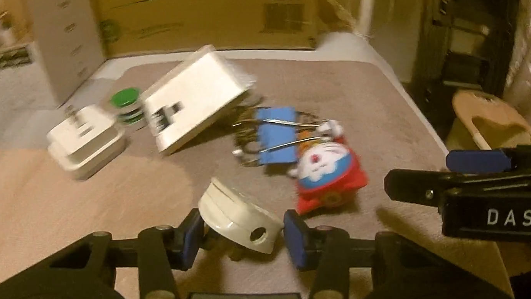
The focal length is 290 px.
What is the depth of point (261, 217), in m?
0.14
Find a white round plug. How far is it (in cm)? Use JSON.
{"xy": [239, 219], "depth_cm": 13.4}
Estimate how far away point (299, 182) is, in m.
0.18
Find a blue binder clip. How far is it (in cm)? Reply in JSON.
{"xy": [277, 134], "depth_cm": 20.4}
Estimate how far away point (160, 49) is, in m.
0.39
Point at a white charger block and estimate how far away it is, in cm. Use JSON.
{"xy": [85, 144], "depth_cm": 20.9}
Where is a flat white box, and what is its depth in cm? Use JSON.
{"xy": [194, 103], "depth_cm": 25.2}
